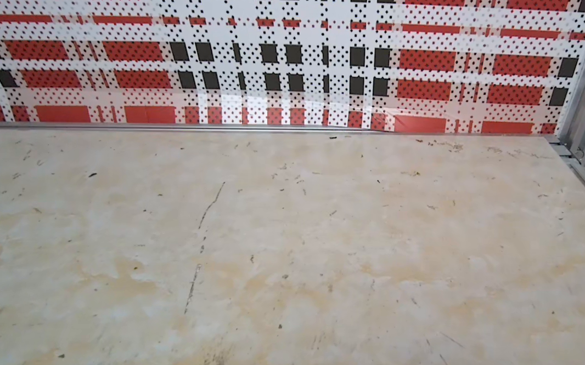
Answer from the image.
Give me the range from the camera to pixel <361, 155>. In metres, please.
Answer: 0.427 m
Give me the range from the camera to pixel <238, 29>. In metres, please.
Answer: 0.472 m
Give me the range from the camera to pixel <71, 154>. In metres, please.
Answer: 0.472 m
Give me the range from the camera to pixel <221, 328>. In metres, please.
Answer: 0.250 m
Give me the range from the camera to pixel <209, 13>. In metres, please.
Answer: 0.466 m
